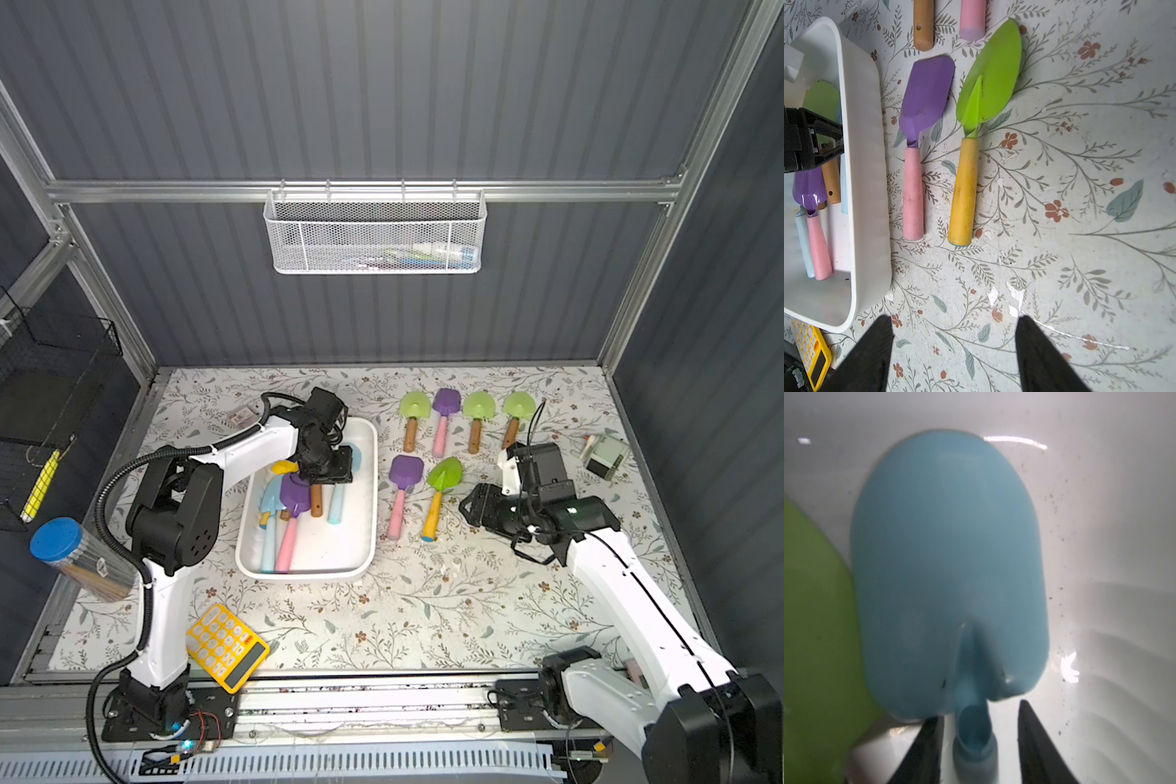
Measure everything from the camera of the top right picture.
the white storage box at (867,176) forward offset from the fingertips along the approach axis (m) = 0.19
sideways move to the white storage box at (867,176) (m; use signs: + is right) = -0.11
